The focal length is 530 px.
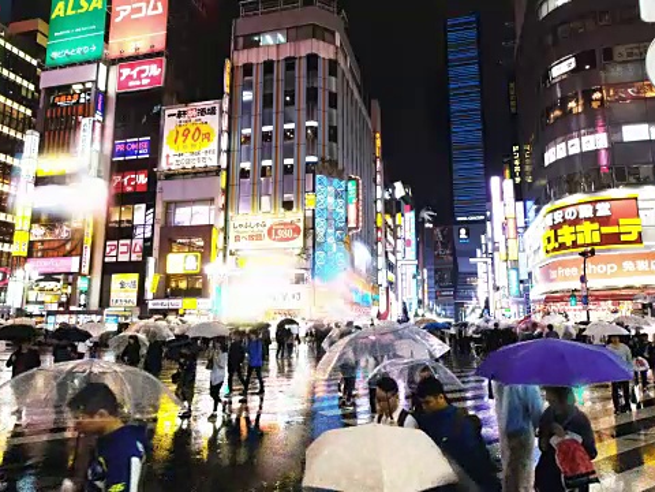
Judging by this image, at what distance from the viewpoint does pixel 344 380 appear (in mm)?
12985

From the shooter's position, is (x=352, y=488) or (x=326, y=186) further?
(x=326, y=186)

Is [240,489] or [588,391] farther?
[588,391]

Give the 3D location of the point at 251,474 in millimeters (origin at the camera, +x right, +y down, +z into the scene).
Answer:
(-1064, 3222, 7449)

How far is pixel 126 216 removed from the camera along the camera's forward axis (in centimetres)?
6048

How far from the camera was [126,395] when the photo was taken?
4628 millimetres

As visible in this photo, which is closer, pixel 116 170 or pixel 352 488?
pixel 352 488

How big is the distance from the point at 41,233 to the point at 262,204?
85.0ft

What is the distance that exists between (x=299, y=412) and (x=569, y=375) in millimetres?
9049

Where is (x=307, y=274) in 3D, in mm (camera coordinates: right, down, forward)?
(-1885, 2699, 50686)

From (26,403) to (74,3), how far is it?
74.1 m

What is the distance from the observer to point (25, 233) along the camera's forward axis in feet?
195

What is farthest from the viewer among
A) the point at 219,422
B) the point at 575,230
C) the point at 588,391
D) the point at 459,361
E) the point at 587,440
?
the point at 575,230

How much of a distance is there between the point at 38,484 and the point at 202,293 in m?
49.5

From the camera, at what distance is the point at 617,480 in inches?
267

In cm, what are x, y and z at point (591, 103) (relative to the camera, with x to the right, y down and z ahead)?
(2124, -1147, 4140)

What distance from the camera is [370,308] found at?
69.8m

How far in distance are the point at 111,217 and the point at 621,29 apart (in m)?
54.2

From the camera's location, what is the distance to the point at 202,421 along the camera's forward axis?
1129 centimetres

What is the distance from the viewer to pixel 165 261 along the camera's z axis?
57088 mm

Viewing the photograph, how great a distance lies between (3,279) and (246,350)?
68.0 meters

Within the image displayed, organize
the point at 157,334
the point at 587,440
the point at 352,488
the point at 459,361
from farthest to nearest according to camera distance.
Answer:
the point at 459,361 → the point at 157,334 → the point at 587,440 → the point at 352,488

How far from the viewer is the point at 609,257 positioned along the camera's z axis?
39.5m
